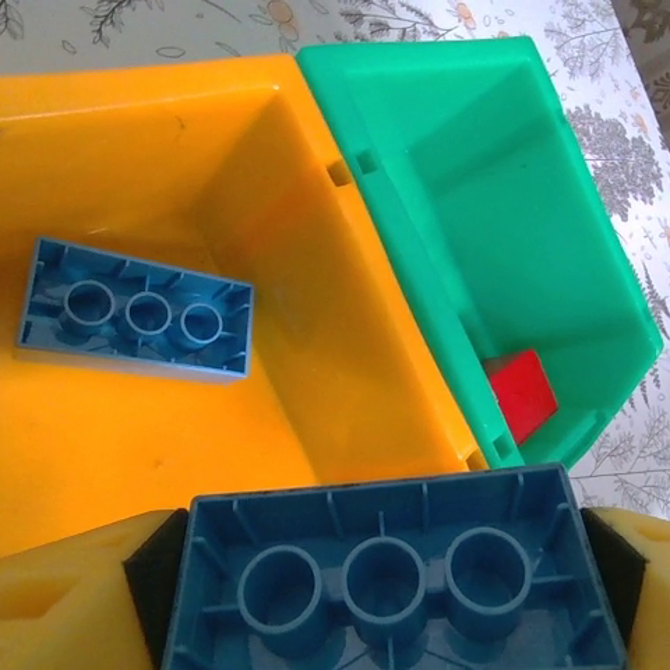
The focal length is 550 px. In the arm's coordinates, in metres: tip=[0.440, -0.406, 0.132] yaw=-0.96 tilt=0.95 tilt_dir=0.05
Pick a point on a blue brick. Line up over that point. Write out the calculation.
Blue brick: pixel (136, 310)
Where the gripper would land: (383, 534)
Offset right in the picture ≈ -0.028 m
Offset up in the picture ≈ 0.061 m
Picture right, in the arm's axes = (cos(yaw), sin(yaw)) = (cos(-0.96), sin(-0.96)) = (0.574, -0.819)
Picture up, in the arm's axes = (-sin(yaw), cos(yaw)) = (0.819, 0.574)
Move = offset right × picture right + offset up × picture up = -0.028 × (0.574, -0.819) + 0.061 × (0.819, 0.574) = (0.034, 0.058) m
New position = tip + move = (0.440, -0.406) + (0.034, 0.058) = (0.474, -0.348) m
Distance to move = √(0.034² + 0.058²) = 0.067 m
Lined up already (within 0.02 m)? 0.067 ≥ 0.02, so no
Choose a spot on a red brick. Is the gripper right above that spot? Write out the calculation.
Red brick: pixel (524, 394)
Where the gripper would land: (383, 534)
Offset right in the picture ≈ 0.130 m
Offset up in the picture ≈ 0.050 m
Picture right, in the arm's axes = (cos(yaw), sin(yaw)) = (cos(-0.96), sin(-0.96)) = (0.574, -0.819)
Picture up, in the arm's axes = (-sin(yaw), cos(yaw)) = (0.819, 0.574)
Move = offset right × picture right + offset up × picture up = 0.130 × (0.574, -0.819) + 0.050 × (0.819, 0.574) = (0.116, -0.078) m
New position = tip + move = (0.440, -0.406) + (0.116, -0.078) = (0.556, -0.484) m
Distance to move = √(0.116² + (-0.078)²) = 0.140 m
Lined up (within 0.02 m)? 0.140 ≥ 0.02, so no
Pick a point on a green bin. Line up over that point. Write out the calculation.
Green bin: pixel (508, 210)
Where the gripper would land: (383, 534)
Offset right in the picture ≈ 0.116 m
Offset up in the picture ≈ 0.130 m
Picture right, in the arm's axes = (cos(yaw), sin(yaw)) = (cos(-0.96), sin(-0.96)) = (0.574, -0.819)
Picture up, in the arm's axes = (-sin(yaw), cos(yaw)) = (0.819, 0.574)
Move = offset right × picture right + offset up × picture up = 0.116 × (0.574, -0.819) + 0.130 × (0.819, 0.574) = (0.173, -0.020) m
New position = tip + move = (0.440, -0.406) + (0.173, -0.020) = (0.613, -0.426) m
Distance to move = √(0.173² + (-0.020)²) = 0.174 m
Lined up already (within 0.02 m)? 0.174 ≥ 0.02, so no
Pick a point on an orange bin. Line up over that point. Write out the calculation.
Orange bin: pixel (201, 140)
Where the gripper would land: (383, 534)
Offset right in the picture ≈ -0.025 m
Offset up in the picture ≈ 0.099 m
Picture right, in the arm's axes = (cos(yaw), sin(yaw)) = (cos(-0.96), sin(-0.96)) = (0.574, -0.819)
Picture up, in the arm's axes = (-sin(yaw), cos(yaw)) = (0.819, 0.574)
Move = offset right × picture right + offset up × picture up = -0.025 × (0.574, -0.819) + 0.099 × (0.819, 0.574) = (0.067, 0.077) m
New position = tip + move = (0.440, -0.406) + (0.067, 0.077) = (0.507, -0.329) m
Distance to move = √(0.067² + 0.077²) = 0.102 m
Lined up already (within 0.02 m)? 0.102 ≥ 0.02, so no
